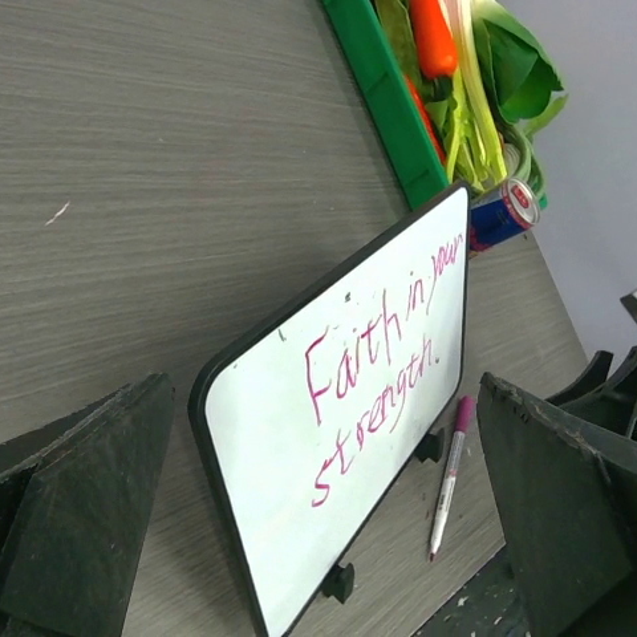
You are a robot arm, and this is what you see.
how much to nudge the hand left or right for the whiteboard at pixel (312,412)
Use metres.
0.009 m left.
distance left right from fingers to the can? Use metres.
0.163 m right.
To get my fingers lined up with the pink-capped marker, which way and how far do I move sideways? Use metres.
0.140 m right.
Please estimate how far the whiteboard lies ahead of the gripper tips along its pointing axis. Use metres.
Approximately 0.064 m.
